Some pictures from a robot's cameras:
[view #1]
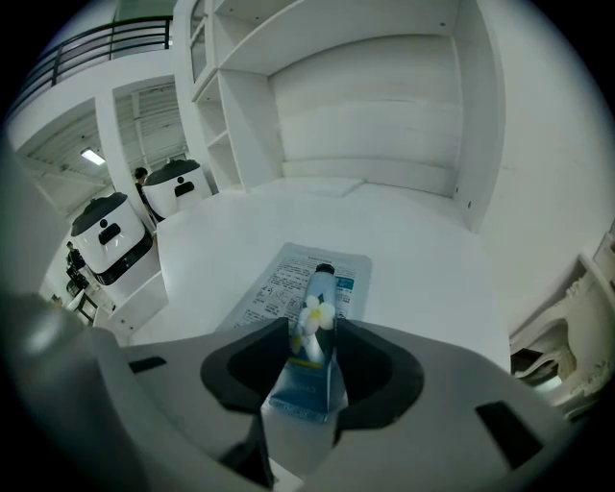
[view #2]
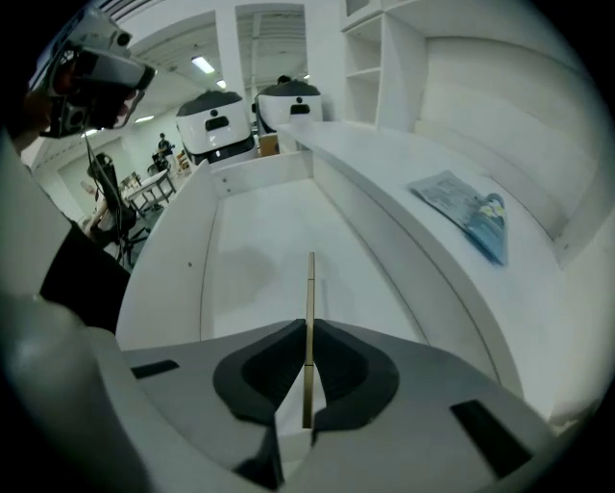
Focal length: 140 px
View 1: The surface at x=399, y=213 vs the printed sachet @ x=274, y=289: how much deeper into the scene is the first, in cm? Approx. 11.2 centimeters.
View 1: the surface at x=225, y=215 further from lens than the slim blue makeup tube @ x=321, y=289 Yes.
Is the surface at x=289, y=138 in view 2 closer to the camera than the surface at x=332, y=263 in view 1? No.
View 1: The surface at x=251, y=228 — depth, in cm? Approx. 27.0 centimeters.
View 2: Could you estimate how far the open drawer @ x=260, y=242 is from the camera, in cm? Approx. 25.9 centimeters.
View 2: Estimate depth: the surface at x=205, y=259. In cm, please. Approx. 23.1 centimeters.
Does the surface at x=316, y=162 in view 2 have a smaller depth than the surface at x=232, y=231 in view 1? No.
